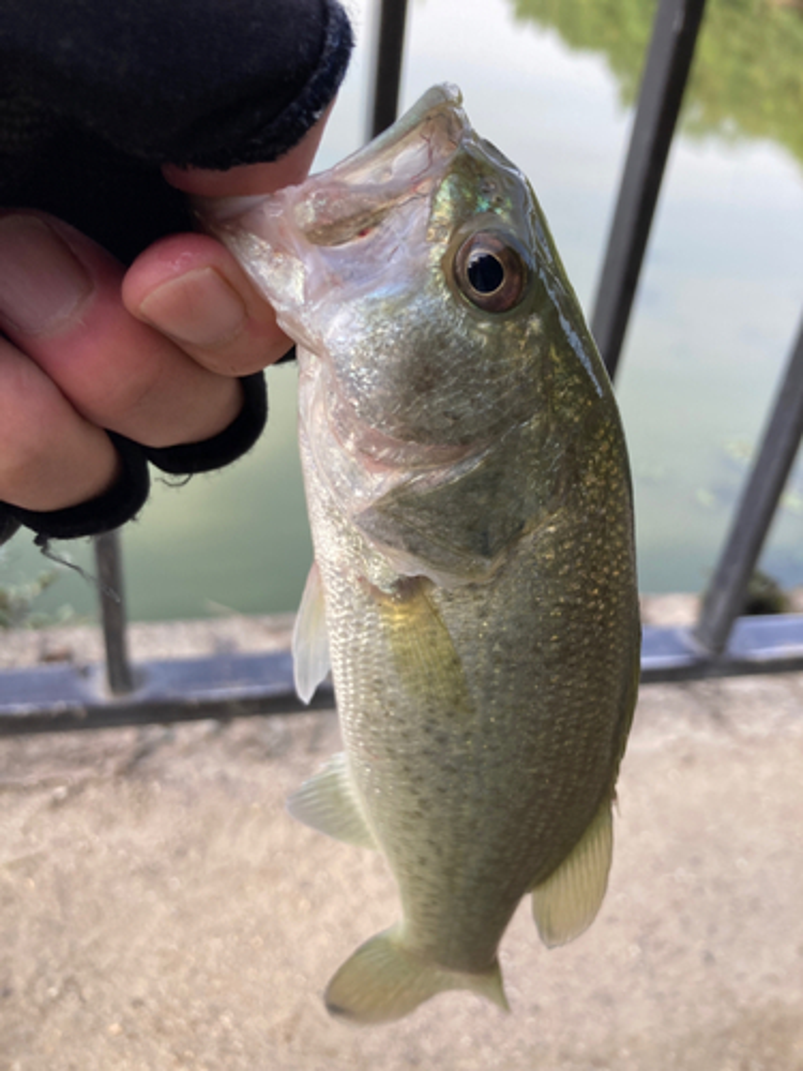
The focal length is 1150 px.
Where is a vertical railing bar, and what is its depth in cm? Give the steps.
Location: (114, 613)
Edges: (105, 532), (120, 695)
Span in the image = sqrt((120 - 105)^2 + (695 - 532)^2) = 164 px
True span: about 10.0 cm
Distance = focal length * true span / span in the image = 1150 * 10.0 / 164 = 70.1 cm
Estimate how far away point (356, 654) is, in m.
0.409
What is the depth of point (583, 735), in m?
0.411
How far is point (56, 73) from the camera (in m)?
0.290
